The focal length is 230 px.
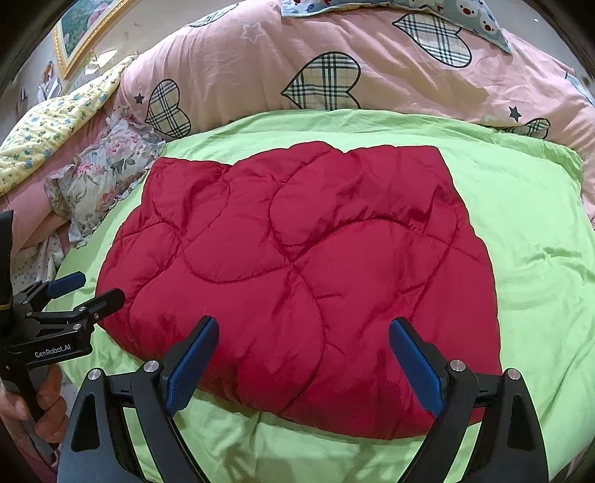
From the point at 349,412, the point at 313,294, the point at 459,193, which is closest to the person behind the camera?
the point at 349,412

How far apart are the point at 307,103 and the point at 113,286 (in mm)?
544

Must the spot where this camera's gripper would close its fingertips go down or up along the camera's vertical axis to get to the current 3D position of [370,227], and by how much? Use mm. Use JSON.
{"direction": "up", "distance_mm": 57}

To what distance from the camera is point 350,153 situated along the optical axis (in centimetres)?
24.1

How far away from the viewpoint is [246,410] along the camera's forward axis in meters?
0.20

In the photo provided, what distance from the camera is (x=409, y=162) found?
0.20 meters

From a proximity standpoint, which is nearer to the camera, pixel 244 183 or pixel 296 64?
pixel 244 183

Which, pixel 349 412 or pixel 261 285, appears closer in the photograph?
pixel 349 412

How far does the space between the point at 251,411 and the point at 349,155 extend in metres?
0.30

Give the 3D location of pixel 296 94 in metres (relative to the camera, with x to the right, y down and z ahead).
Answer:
(-0.011, -0.380, 0.450)

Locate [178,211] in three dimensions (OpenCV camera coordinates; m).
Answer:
(-0.151, -0.050, 0.248)

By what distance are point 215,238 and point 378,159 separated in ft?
0.59

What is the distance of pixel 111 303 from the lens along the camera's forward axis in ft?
0.43

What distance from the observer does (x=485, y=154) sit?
33.5 centimetres

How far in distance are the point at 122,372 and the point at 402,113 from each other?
0.75 metres

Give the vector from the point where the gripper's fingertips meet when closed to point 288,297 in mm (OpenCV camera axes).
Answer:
(-10, -5, 29)

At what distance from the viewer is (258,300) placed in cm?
16.0

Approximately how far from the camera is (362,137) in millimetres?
431

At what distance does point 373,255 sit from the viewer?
0.532 feet

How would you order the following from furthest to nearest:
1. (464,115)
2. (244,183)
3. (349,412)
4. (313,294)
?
(464,115), (244,183), (313,294), (349,412)

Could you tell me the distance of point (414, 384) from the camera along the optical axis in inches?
3.04

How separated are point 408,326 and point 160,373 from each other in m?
0.11

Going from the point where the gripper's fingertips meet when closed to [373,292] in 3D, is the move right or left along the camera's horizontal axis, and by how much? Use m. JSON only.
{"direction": "right", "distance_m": 0.048}

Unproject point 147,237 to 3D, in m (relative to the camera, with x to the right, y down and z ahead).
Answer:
(-0.198, -0.020, 0.243)

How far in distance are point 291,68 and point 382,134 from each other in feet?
0.85

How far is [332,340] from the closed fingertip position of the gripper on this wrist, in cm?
2.8

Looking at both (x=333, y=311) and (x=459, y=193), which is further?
(x=459, y=193)
